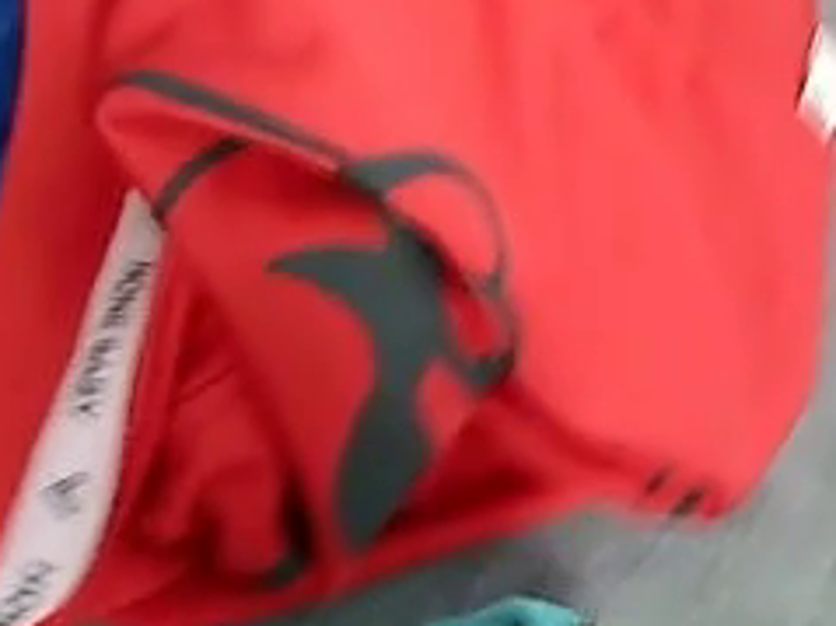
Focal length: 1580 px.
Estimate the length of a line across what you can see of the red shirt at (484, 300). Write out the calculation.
Real span ≈ 11.9 cm
Edge pixels: (15, 135), (800, 412)
Span in the image = √((800 − 15)² + (412 − 135)²) = 832 px
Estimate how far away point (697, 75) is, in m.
0.236
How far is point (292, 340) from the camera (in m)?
0.200
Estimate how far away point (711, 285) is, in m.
0.231
